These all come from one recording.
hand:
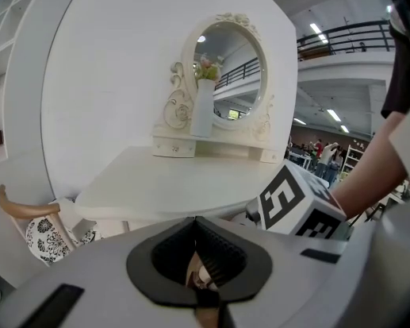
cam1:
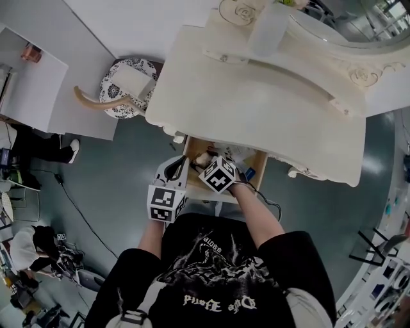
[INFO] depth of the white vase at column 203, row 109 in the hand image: 0.467 m
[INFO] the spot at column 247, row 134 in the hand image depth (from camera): 0.688 m
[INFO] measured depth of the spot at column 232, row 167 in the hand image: 0.480 m
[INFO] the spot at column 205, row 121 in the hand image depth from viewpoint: 0.484 m
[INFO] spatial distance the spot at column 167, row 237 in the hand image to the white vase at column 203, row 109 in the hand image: 0.483 m
